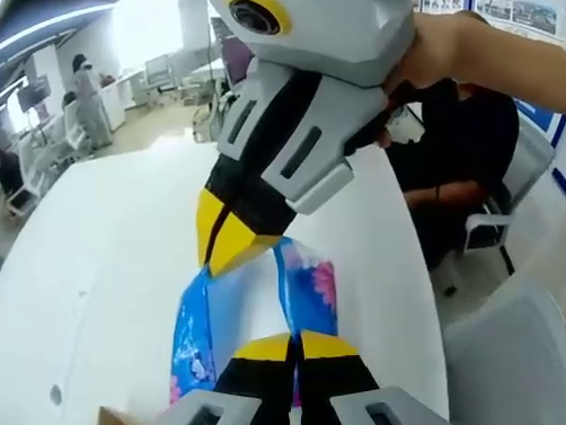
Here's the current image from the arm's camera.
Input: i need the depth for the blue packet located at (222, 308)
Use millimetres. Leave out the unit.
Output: 126
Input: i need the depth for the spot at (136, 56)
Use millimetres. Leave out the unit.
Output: 3247
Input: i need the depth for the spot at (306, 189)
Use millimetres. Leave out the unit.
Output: 101
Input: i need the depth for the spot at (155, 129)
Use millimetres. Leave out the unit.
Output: 2838
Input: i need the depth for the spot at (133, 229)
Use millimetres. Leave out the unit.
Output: 413
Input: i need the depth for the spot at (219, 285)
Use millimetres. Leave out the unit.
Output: 133
